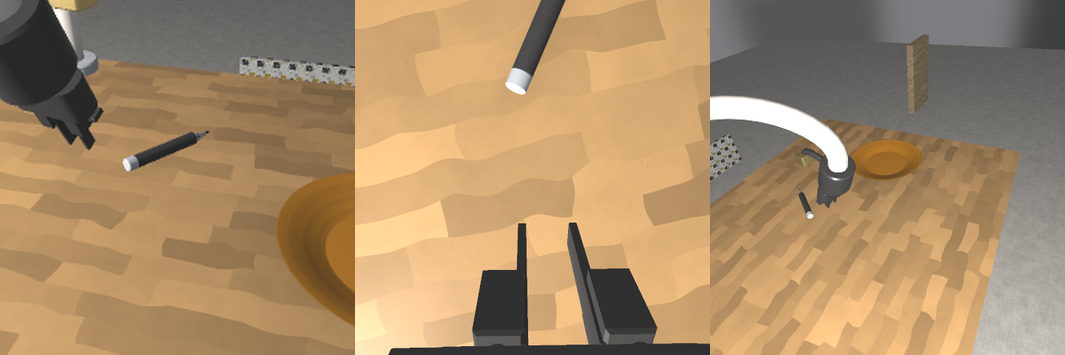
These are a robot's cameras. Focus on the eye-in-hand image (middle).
Robot: what's my move to the marker in my own frame, on all axes?
0.2 cm left / 7.9 cm up / 12.6 cm forward

